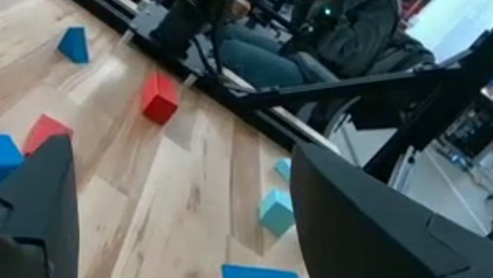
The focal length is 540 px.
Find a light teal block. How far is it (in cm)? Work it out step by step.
Pixel: (277, 207)
Edge pixels: (272, 191), (279, 235)
Apparent size = √((279 - 272)² + (235 - 191)²) = 45 px
Actual size ≈ 4.6 cm
Depth = focal length × actual size / apparent size = 540 × 4.6 / 45 = 55.2 cm
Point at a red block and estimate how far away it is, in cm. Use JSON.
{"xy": [159, 88], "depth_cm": 60.6}
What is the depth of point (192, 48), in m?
0.804
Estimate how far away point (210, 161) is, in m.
0.600
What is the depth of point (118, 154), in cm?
49.3
